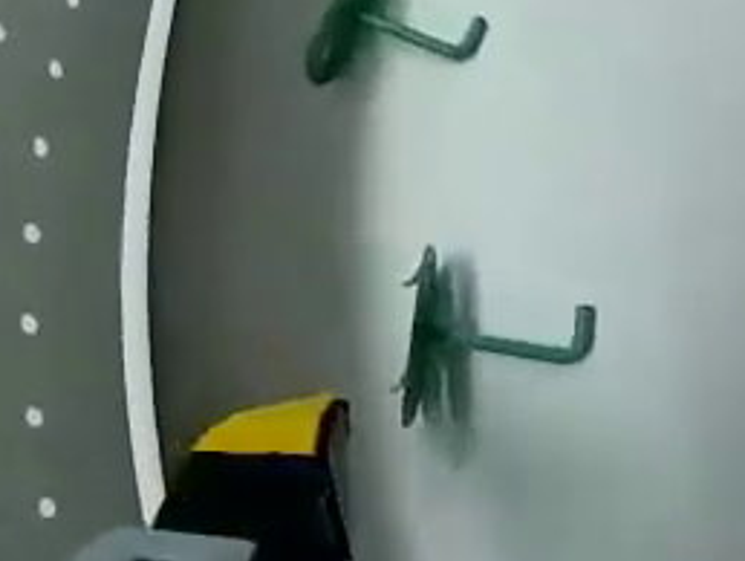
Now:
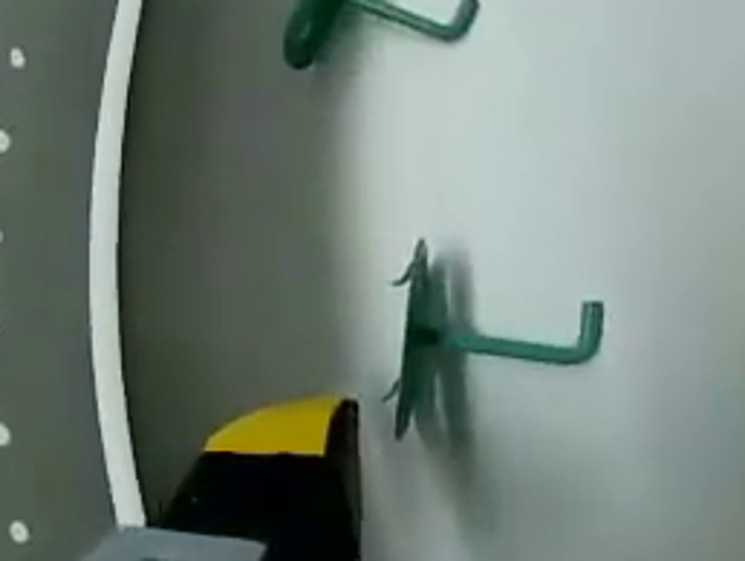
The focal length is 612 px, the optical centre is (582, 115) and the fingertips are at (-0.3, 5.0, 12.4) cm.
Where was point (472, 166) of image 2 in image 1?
[479, 177]
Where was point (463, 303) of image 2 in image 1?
[468, 304]
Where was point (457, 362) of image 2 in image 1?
[462, 360]
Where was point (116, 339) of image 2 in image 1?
[146, 338]
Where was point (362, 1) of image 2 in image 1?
[379, 22]
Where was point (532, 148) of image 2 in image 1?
[535, 161]
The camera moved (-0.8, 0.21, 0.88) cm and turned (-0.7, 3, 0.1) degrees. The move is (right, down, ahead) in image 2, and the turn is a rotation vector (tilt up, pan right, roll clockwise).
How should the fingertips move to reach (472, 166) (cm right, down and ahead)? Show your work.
Same point in image 1: (479, 177)
Lens distortion: small
Without the rotation = (479, 177) rotated by (0.7, -3, -0.1) degrees = (446, 170)
Disparity in x = 446 - 472 = -26 px
Pixels from centre = 446 - 582 = -136 px
Depth = (focal length × move right - pixels from centre × move ahead) / disparity = (612 × (-0.8) - (-136) × 0.88) / (-26) = (-489.6 - (-119.68)) / (-26) = -369.92 / (-26) = 14.2 cm
Right of the camera = (x - centre x) × depth / focal length = (472 - 582) × 14.2 / 612 = -2.6 cm
Down from the camera = (y - centre y) × depth / focal length = (166 - 115) × 14.2 / 612 = 1.2 cm
Offset = (right, down, depth) - fingertips = (-2.6, 1.2, 14.2) - (-0.3, 5.0, 12.4) = (-2.3, -3.8, 1.8) cm
Between the fingers? no
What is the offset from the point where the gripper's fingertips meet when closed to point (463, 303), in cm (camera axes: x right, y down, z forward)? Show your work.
Same point in image 1: (468, 304)
Lens distortion: small
Without the rotation = (468, 304) rotated by (0.7, -3, -0.1) degrees = (435, 298)
Disparity in x = 435 - 463 = -28 px
Pixels from centre = 435 - 582 = -147 px
Depth = (focal length × move right - pixels from centre × move ahead) / disparity = (612 × (-0.8) - (-147) × 0.88) / (-28) = (-489.6 - (-129.36)) / (-28) = -360.24 / (-28) = 12.9 cm
Right of the camera ≈ -2.6 cm
Down from the camera ≈ 4.1 cm
Offset = (right, down, depth) - fingertips = (-2.6, 4.1, 12.9) - (-0.3, 5.0, 12.4) = (-2.3, -0.9, 0.5) cm
Between the fingers? maybe
